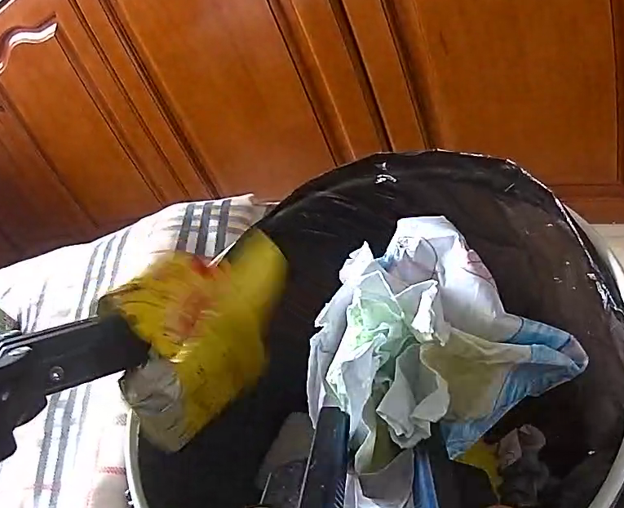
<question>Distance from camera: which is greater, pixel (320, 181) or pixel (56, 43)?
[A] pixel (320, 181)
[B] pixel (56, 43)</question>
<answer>B</answer>
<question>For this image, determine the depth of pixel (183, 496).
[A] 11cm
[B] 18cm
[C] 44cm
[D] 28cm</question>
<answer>B</answer>
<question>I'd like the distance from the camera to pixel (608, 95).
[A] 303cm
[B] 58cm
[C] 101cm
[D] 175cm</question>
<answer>B</answer>
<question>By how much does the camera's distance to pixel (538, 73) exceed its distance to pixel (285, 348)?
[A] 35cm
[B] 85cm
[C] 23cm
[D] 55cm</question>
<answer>A</answer>
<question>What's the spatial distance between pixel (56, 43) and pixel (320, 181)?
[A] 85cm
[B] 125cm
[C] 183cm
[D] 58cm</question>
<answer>A</answer>
